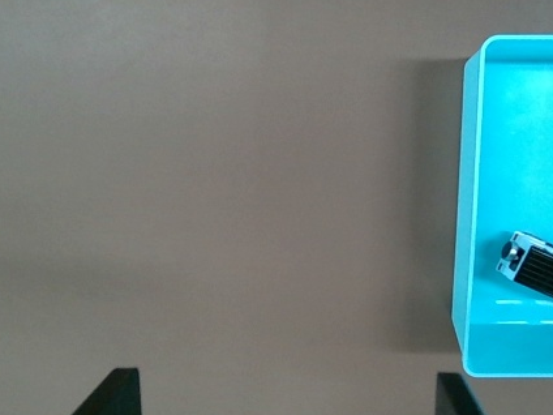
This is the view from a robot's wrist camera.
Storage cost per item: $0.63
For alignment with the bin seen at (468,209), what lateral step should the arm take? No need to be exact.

Approximately 14 cm right.

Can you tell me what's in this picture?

A bright blue plastic bin, partly cut off at the right, sits on a plain grey-brown surface with a small silver and black object inside it, and two dark gripper tips show at the bottom edge.

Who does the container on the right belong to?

The photo can't tell me who owns it.

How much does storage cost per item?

$0.63 per item

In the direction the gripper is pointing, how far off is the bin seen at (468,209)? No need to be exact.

About 30 cm, forward only.

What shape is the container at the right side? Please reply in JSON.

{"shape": "rectangular with rounded corners"}

